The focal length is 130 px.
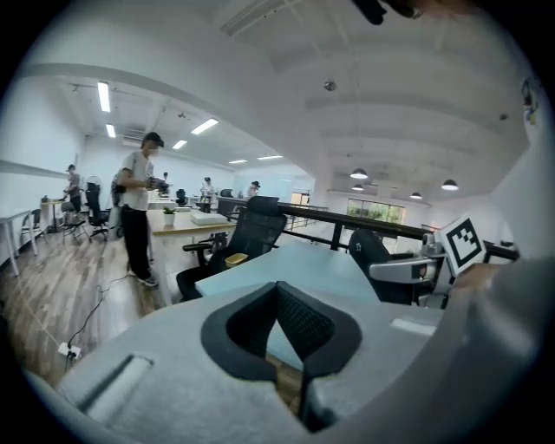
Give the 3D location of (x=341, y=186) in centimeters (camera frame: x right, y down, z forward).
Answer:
(326.6, -167.7, 617.5)

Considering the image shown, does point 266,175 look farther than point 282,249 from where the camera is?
Yes

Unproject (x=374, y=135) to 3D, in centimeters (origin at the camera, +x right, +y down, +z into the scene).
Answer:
(293.8, -252.5, 301.7)

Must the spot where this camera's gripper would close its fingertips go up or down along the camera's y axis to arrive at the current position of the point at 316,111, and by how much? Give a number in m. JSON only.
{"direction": "up", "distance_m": 2.910}

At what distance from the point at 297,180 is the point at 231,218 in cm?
449.4

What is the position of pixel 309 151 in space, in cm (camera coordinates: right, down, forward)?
(98.0, -207.8, 369.5)

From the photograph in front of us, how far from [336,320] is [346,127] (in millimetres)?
4555

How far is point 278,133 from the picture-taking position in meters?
2.477

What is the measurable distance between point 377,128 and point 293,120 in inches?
97.45

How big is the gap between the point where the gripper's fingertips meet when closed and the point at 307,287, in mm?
422

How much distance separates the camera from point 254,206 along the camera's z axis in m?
1.170

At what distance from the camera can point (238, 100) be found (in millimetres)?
1503

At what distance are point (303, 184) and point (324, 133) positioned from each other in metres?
2.193

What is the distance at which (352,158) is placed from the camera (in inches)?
178.58

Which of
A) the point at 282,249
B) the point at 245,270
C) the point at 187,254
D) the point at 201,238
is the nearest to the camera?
the point at 245,270

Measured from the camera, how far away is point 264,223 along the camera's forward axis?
1.097 meters

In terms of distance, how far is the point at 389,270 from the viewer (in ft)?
0.477

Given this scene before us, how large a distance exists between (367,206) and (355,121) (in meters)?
4.198

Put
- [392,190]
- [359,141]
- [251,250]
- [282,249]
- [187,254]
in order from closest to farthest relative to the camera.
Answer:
[282,249] → [251,250] → [187,254] → [359,141] → [392,190]

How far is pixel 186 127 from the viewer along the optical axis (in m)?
3.278

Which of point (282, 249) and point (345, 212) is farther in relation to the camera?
point (345, 212)

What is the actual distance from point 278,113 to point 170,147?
488.1 centimetres

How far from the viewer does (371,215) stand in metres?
5.551

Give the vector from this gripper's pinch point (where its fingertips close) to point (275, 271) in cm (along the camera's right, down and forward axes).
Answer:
(-1.6, 18.0, 43.8)

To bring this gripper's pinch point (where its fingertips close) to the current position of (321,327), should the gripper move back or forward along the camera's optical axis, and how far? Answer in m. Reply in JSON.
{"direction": "back", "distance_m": 0.051}

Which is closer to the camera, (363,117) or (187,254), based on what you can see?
(187,254)

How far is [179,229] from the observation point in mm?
913
